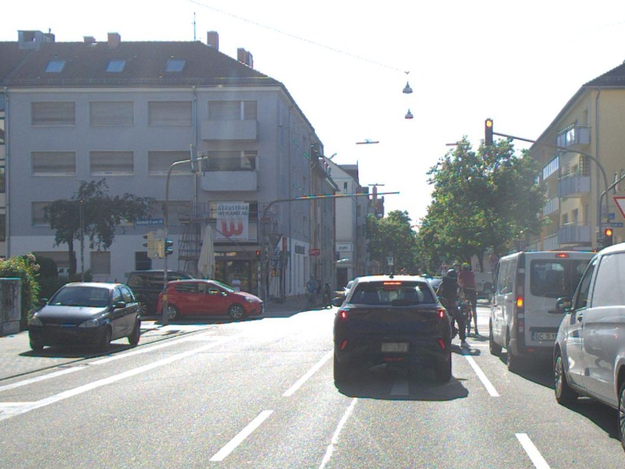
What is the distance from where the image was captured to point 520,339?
15137 millimetres

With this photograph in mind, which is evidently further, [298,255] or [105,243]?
[298,255]

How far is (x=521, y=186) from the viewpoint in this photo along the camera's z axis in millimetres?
62127

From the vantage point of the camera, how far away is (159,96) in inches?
2279

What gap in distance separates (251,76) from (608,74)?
2129 cm

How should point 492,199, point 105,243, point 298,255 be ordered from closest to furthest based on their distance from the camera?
point 105,243
point 492,199
point 298,255

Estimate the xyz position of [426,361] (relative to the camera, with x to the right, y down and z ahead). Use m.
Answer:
(1.72, 1.84, 14.30)

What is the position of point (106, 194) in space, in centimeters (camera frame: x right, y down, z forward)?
(-1213, -222, 5804)

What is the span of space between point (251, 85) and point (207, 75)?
124 inches

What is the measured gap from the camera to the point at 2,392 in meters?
13.9

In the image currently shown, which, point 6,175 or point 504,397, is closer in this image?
point 504,397

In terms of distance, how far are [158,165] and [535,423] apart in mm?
49797

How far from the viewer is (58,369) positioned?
1747cm

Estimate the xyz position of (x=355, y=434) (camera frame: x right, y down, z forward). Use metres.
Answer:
(0.42, 1.86, 9.27)

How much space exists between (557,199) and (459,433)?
61829 mm

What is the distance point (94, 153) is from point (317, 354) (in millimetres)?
41941

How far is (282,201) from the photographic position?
5897 cm

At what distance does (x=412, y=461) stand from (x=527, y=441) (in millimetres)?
1503

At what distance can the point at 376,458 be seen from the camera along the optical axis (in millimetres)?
8017

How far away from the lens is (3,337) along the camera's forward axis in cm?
2516

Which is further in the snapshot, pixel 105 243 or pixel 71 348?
pixel 105 243

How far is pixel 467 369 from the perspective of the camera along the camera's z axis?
15658mm

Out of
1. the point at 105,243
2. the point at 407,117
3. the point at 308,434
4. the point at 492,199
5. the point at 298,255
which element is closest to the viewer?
the point at 308,434
